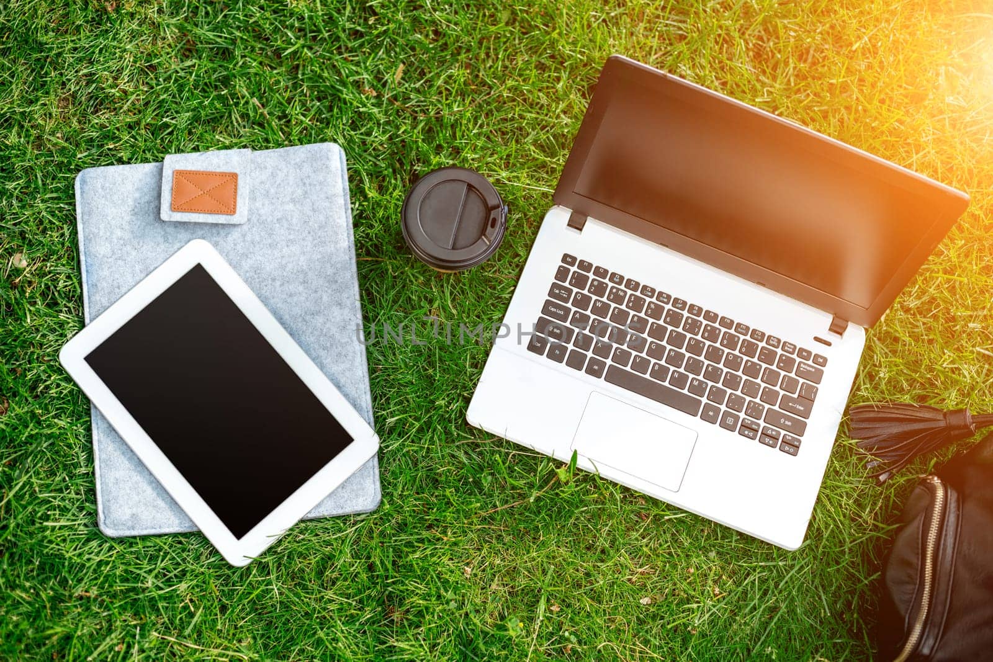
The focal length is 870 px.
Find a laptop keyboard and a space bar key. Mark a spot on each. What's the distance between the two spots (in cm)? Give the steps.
Laptop keyboard: pixel (679, 354), depth ≈ 79.0 cm
Space bar key: pixel (653, 390), depth ≈ 78.7 cm
Offset in the image plane ≈ 4.0 cm
Depth offset = 79.0 − 78.7 = 0.3 cm
Straight-line distance = √(offset in the image plane² + depth offset²) = √(4.0² + 0.3²) = 4.0 cm
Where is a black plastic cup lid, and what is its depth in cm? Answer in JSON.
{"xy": [453, 218], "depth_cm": 78.1}
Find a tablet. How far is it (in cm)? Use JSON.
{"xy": [220, 403], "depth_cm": 80.5}
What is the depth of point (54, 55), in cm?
85.8
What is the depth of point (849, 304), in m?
0.77
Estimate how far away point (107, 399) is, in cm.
81.1
